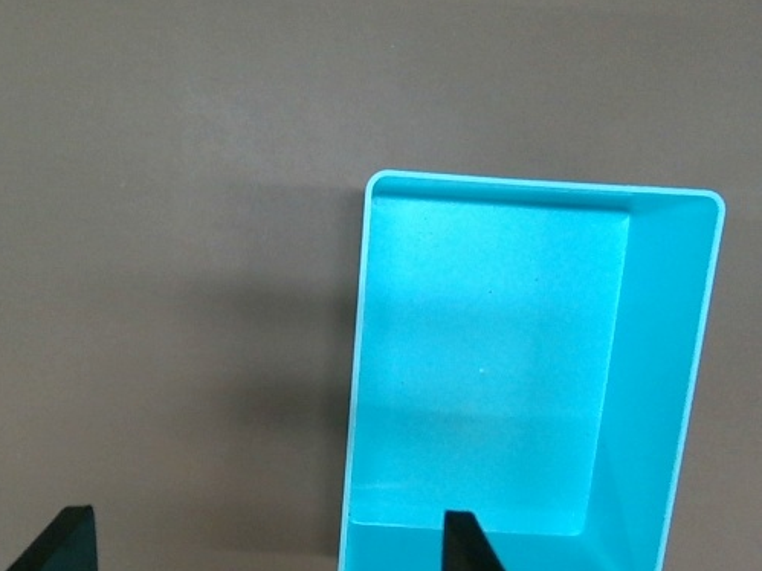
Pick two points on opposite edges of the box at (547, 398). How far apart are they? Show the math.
Physical size: about 25.4 cm
Edge pixels: (354, 385), (690, 409)
Size in pixels = sqrt((690 - 354)^2 + (409 - 385)^2) = 337 px
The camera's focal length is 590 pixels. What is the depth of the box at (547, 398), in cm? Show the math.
Depth = focal length * physical size / size in pixels = 590 * 25.4 / 337 = 44.5 cm
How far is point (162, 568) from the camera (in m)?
0.549
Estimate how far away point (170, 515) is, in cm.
53.9
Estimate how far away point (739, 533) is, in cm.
54.0
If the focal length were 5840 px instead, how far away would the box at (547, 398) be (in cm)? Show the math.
Depth = focal length * physical size / size in pixels = 5840 * 25.4 / 337 = 440.2 cm
